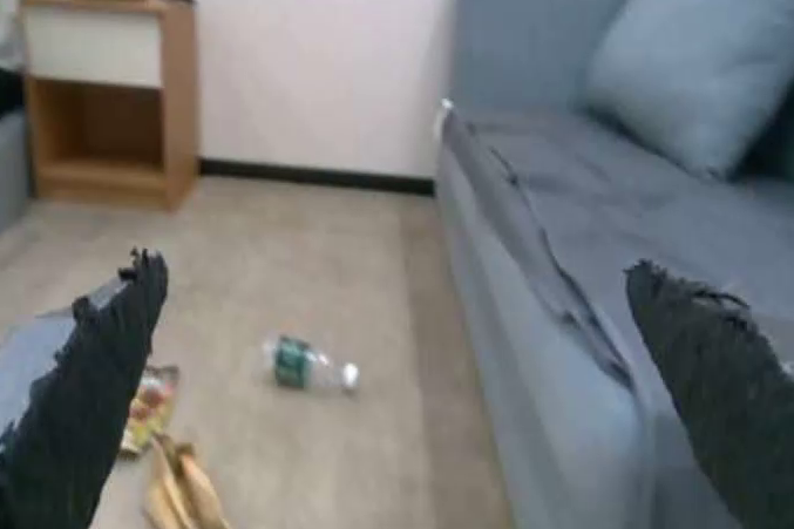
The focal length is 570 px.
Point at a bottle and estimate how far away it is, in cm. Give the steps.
Position in the image: (296, 366)
Opposite edges: (266, 356), (358, 381)
Size in the image = sqrt((358 - 266)**2 + (381 - 356)**2) = 95 px
Real size ~ 17.1 cm
Distance = focal length * real size / size in the image = 570 * 17.1 / 95 = 102.6 cm
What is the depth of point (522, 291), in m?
0.760
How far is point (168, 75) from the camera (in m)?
1.597
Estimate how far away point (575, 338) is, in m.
0.596
